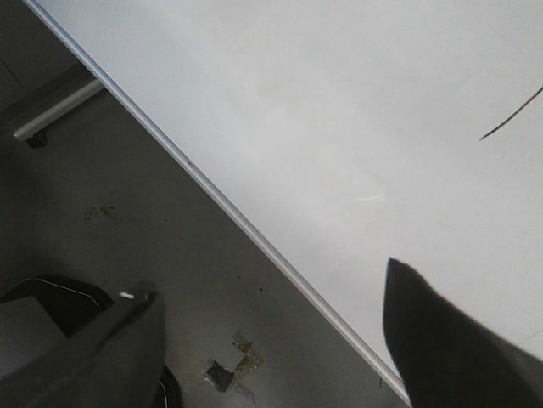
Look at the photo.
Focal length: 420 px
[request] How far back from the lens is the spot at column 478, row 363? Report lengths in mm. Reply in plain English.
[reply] In this image, the depth of the spot at column 478, row 363 is roughly 71 mm.
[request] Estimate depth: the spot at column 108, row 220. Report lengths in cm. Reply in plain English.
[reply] The range from the camera to the spot at column 108, row 220 is 112 cm.
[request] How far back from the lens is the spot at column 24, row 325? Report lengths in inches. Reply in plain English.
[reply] The range from the camera to the spot at column 24, row 325 is 30 in.
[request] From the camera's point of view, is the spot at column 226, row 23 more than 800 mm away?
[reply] Nope
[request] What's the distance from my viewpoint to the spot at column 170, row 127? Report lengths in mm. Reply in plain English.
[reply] Relative to the camera, the spot at column 170, row 127 sits at a depth of 493 mm.
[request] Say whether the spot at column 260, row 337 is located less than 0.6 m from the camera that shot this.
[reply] Nope
